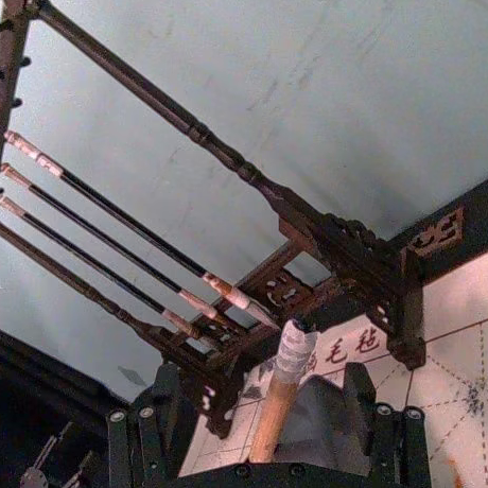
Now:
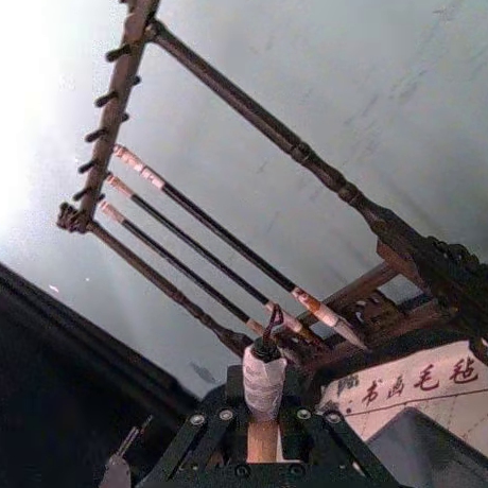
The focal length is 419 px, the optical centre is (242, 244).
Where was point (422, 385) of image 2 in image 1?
[333, 359]
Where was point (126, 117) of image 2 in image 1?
[18, 102]
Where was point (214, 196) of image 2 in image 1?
[126, 189]
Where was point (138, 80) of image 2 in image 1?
[27, 61]
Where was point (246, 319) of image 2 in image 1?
[162, 310]
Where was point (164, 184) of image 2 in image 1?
[63, 171]
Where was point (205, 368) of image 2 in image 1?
[132, 370]
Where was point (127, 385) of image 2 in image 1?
[50, 396]
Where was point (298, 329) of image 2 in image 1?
[213, 315]
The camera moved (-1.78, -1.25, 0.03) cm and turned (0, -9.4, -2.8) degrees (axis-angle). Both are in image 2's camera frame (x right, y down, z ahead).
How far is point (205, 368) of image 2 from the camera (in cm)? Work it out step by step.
In image 1: (132, 370)
Lens distortion: small
Without the rotation = (132, 370) rotated by (0, 9.4, 2.8) degrees = (197, 363)
Disparity in x = 197 - 205 = -8 px, too small to triangulate
Depth by eye: about 92.5 cm
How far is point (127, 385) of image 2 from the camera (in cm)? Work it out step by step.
In image 1: (50, 396)
Lens distortion: small
Without the rotation = (50, 396) rotated by (0, 9.4, 2.8) degrees = (121, 380)
Disparity in x = 121 - 127 = -6 px, too small to triangulate
Depth by eye: about 102.1 cm
